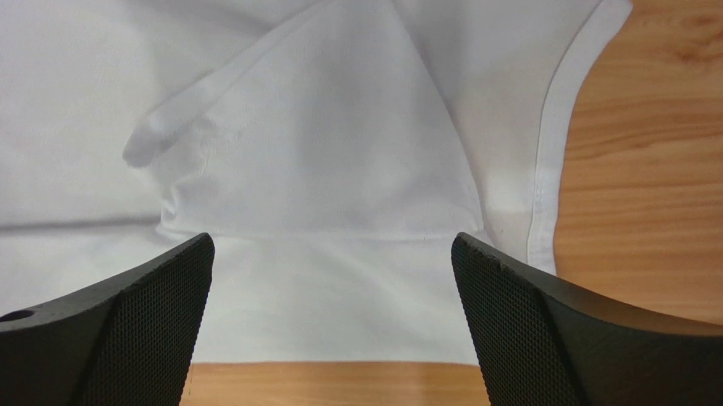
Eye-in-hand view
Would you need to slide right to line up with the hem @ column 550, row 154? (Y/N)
Y
